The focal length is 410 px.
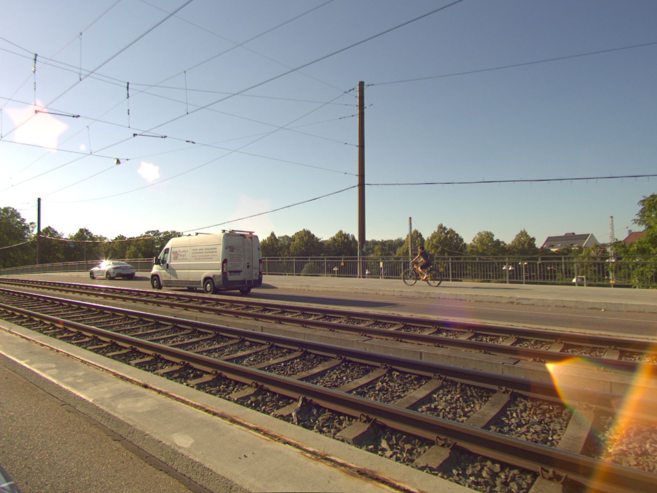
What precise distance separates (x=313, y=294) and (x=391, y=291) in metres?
3.25

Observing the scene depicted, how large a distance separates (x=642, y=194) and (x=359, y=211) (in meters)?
13.7

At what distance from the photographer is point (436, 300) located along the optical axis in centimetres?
1496

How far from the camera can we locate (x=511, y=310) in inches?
471

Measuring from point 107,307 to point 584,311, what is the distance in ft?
41.9

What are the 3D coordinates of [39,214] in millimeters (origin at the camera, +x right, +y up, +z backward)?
(-44128, 4711, -59404)

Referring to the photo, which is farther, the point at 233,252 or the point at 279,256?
the point at 279,256

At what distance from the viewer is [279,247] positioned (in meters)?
16.1

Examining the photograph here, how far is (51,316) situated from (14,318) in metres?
0.76

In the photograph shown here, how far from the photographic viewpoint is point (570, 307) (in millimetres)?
13025

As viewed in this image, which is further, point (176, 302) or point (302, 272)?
point (302, 272)

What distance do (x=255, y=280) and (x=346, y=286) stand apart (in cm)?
526

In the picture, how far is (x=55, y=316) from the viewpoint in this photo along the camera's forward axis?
9505mm

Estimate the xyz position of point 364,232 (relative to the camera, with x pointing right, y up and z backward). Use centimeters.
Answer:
(209, 80, -2446)

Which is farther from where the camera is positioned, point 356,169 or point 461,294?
point 356,169

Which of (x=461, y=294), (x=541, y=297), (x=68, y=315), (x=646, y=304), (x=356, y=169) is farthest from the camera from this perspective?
(x=356, y=169)

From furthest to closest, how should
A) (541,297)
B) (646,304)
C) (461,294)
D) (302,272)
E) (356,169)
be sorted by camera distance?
(302,272) > (356,169) > (461,294) > (541,297) > (646,304)

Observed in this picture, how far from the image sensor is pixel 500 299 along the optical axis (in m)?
14.9

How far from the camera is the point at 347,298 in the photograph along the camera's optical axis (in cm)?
1551

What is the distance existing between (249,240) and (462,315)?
7851 mm

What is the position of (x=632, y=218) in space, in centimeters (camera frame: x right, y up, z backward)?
(1554, 140, -2230)

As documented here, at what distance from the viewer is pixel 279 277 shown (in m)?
16.0

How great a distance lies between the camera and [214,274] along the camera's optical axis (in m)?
15.6
